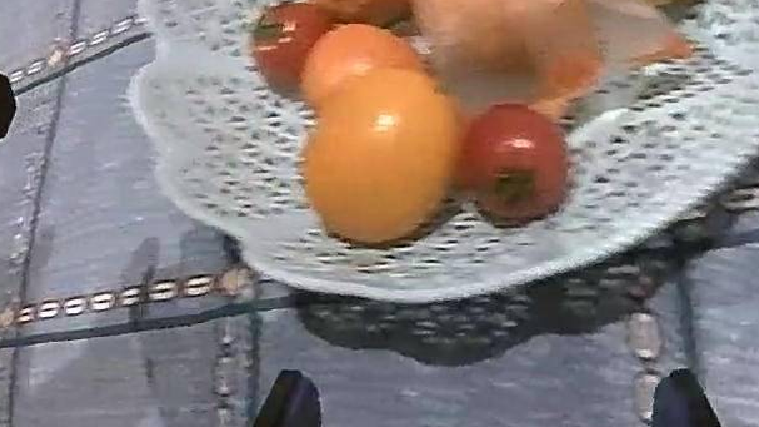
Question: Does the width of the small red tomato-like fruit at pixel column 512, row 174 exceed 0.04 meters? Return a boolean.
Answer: false

